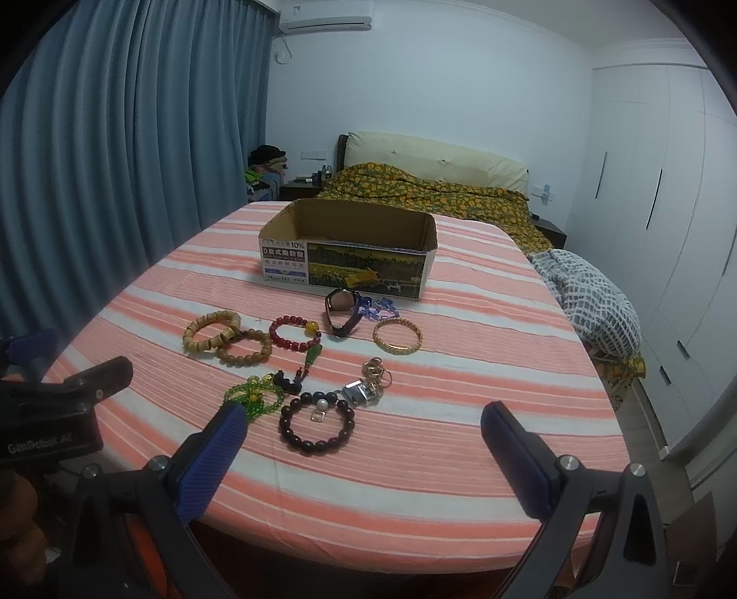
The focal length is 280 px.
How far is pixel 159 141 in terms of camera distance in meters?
1.006

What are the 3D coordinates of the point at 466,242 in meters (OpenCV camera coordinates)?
(0.259, -0.185, 0.645)

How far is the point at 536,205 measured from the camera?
2065 mm

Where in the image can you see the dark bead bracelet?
[317,424]

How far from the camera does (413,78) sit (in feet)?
5.396

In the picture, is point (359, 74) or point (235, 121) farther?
point (359, 74)

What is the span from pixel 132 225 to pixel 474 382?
1.569 metres

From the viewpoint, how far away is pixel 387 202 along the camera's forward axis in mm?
1891

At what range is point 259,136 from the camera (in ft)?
6.729

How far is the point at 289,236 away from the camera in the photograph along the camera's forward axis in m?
0.535

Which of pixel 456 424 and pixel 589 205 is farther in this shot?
pixel 589 205

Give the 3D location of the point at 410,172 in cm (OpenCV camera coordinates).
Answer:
(39.2, -115.3, 201.4)

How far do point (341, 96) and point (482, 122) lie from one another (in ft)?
3.893

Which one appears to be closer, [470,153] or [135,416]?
[135,416]

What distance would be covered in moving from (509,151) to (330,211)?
7.257 ft

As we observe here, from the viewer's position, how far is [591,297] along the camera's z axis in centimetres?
63.4

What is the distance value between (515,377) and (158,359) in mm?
453

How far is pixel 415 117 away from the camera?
185.8 cm
